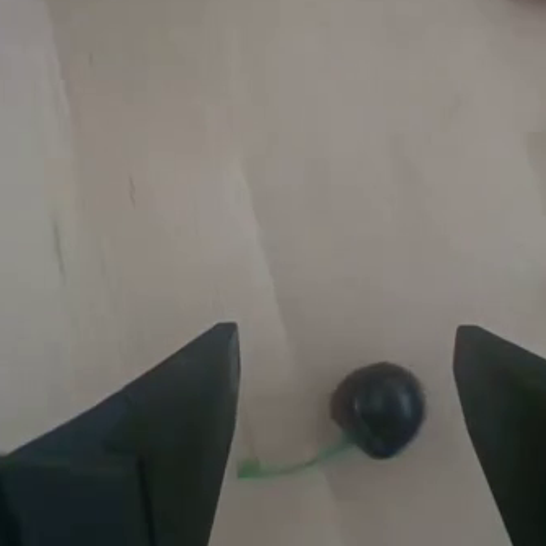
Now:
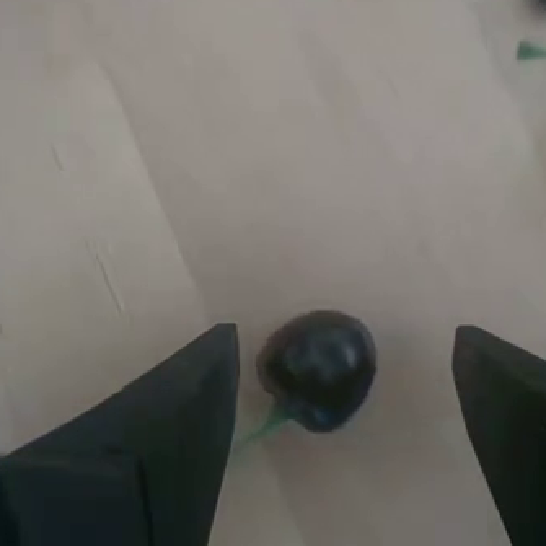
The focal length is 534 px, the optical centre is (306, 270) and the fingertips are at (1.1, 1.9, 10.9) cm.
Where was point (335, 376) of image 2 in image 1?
[391, 414]
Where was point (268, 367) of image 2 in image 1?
[341, 406]
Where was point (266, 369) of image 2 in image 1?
[340, 407]
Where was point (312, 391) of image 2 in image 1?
[372, 426]
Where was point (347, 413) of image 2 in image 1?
[401, 445]
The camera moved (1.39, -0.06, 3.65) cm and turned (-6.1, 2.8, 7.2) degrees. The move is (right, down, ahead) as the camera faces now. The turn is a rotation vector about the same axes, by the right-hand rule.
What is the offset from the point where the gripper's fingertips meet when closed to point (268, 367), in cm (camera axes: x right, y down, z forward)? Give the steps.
In image 1: (341, 406)
Lens distortion: small
With the camera's turn undone = (341, 406) rotated by (6.1, -2.8, -7.2) degrees = (327, 343)
Disparity in x = 327 - 268 = 59 px
Pixels from centre = 327 - 306 = 21 px
Depth = (focal length × move right - pixels from centre × move ahead) / disparity = (534 × 1.39 - 21 × 3.65) / 59 = (742.26 - 76.65) / 59 = 665.61 / 59 = 11.3 cm
Right of the camera = (x - centre x) × depth / focal length = (268 - 306) × 11.3 / 534 = -0.8 cm
Down from the camera = (y - centre y) × depth / focal length = (367 - 270) × 11.3 / 534 = 2.1 cm
From the fingertips = (right, down, depth) - fingertips = (-0.8, 2.1, 11.3) - (1.1, 1.9, 10.9) = (-1.9, 0.2, 0.4) cm
Between the fingers? yes
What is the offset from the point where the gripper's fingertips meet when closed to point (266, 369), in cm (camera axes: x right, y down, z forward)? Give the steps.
In image 1: (340, 407)
Lens distortion: small
With the camera's turn undone = (340, 407) rotated by (6.1, -2.8, -7.2) degrees = (326, 344)
Disparity in x = 326 - 266 = 60 px
Pixels from centre = 326 - 306 = 20 px
Depth = (focal length × move right - pixels from centre × move ahead) / disparity = (534 × 1.39 - 20 × 3.65) / 60 = (742.26 - 73) / 60 = 669.26 / 60 = 11.2 cm
Right of the camera = (x - centre x) × depth / focal length = (266 - 306) × 11.2 / 534 = -0.8 cm
Down from the camera = (y - centre y) × depth / focal length = (369 - 270) × 11.2 / 534 = 2.1 cm
From the fingertips = (right, down, depth) - fingertips = (-0.8, 2.1, 11.2) - (1.1, 1.9, 10.9) = (-1.9, 0.2, 0.3) cm
Between the fingers? yes
